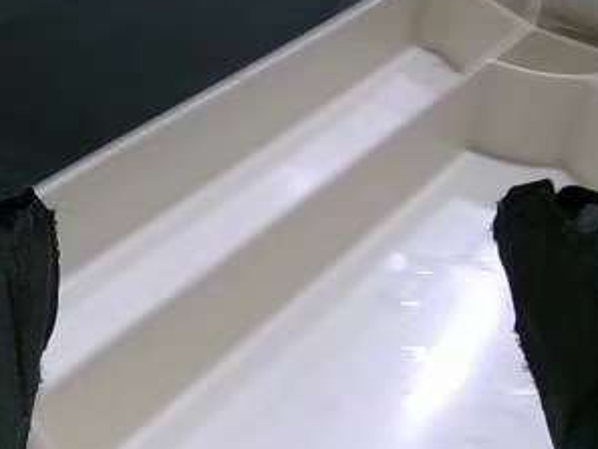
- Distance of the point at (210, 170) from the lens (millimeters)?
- 259 mm.
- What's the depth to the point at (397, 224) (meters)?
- The depth is 0.245 m.
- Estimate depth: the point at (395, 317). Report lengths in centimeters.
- Close to 21.8 cm.
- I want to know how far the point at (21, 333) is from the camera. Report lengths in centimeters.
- Around 8.8 cm.
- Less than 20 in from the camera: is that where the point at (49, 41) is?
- Yes
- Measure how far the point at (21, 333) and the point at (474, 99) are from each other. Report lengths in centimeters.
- roughly 21.4 cm
